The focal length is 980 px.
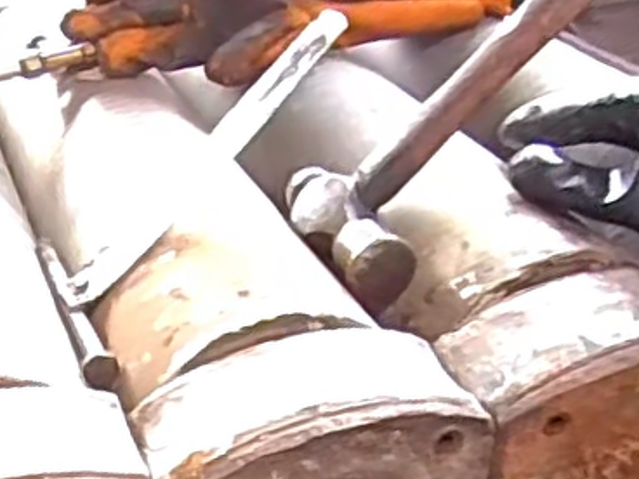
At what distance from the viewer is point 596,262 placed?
0.543 metres

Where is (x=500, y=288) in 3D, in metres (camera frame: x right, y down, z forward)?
(0.094, 0.027, 0.532)

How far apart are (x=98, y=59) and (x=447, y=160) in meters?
0.283

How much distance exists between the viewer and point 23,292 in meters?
0.566

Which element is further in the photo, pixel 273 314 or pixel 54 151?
pixel 54 151

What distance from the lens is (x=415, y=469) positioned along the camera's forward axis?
454 mm

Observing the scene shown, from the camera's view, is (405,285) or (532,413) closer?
(532,413)

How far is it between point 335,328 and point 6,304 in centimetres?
20.1

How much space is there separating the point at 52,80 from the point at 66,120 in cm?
6.6

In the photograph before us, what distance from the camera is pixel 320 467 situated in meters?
0.427

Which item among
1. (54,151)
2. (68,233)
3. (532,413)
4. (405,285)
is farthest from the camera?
(54,151)

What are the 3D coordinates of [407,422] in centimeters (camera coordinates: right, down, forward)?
(3.9, 8.1, 43.9)

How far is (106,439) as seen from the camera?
440 mm

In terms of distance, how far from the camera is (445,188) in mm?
618

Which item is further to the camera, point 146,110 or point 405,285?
point 146,110

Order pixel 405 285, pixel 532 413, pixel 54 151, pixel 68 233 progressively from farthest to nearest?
pixel 54 151 → pixel 68 233 → pixel 405 285 → pixel 532 413

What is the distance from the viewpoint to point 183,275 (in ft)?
1.696

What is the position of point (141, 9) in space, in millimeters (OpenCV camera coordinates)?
(-139, -178, 771)

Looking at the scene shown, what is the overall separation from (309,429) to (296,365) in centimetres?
5.0

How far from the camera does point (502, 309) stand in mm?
516

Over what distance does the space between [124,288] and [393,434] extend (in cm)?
18.2

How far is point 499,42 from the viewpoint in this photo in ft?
1.913

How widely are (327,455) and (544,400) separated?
0.107m
